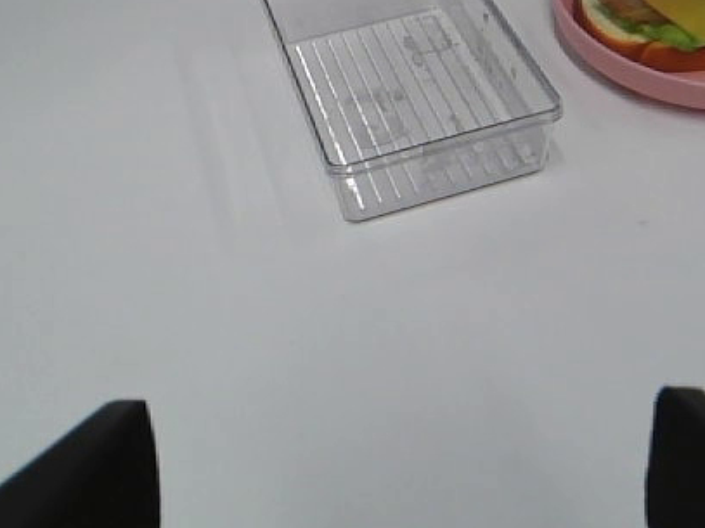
Relative to the camera, the surface at (232, 482) sits at a depth of 389mm.
Measured from the camera, the surface at (298, 454) is 394mm away.
The scene depth at the surface at (472, 78) is 545mm.
Comparing the surface at (529, 476) and the surface at (314, 331), the smaller distance from the camera belongs to the surface at (529, 476).
The camera sees the surface at (115, 395) at a depth of 423mm.
The distance between the lens and the surface at (371, 334) is 430mm.
The surface at (314, 331) and the surface at (298, 454) sit about 66mm from each other.
